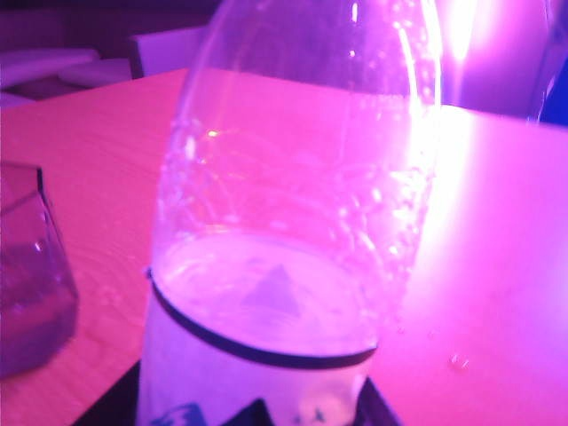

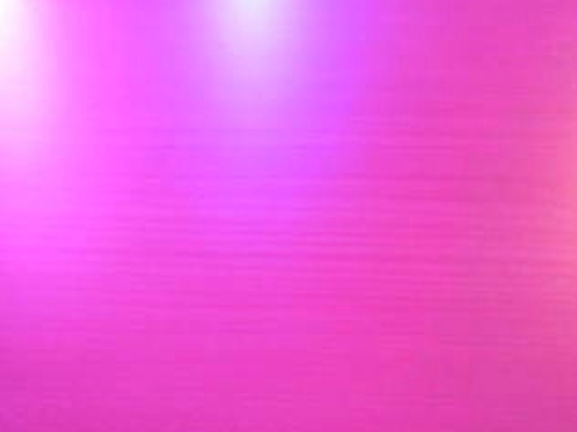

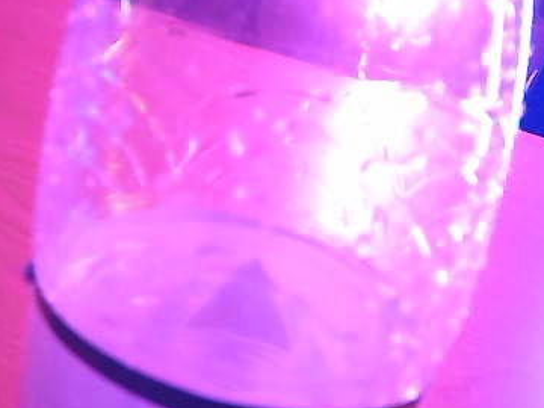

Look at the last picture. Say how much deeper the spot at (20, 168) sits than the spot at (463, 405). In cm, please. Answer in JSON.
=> {"estimate_cm": 10.3}
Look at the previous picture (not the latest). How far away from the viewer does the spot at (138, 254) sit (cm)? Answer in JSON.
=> {"estimate_cm": 28.0}
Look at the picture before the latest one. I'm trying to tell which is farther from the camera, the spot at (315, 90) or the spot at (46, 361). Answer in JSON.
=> {"estimate": "spot at (315, 90)"}
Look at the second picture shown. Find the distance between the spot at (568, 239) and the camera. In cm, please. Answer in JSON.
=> {"estimate_cm": 29.7}
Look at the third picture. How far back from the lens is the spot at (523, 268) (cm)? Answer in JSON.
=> {"estimate_cm": 39.2}
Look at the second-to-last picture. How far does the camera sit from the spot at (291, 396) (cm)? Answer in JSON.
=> {"estimate_cm": 24.1}
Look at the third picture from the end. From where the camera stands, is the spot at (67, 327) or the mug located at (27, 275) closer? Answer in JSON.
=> {"estimate": "mug located at (27, 275)"}
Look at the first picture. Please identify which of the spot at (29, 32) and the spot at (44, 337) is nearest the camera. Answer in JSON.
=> {"estimate": "spot at (44, 337)"}
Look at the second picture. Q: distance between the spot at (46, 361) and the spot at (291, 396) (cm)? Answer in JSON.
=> {"estimate_cm": 7.3}
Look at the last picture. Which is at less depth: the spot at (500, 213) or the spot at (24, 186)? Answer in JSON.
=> {"estimate": "spot at (24, 186)"}
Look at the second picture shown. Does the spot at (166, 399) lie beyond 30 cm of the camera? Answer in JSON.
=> {"estimate": false}
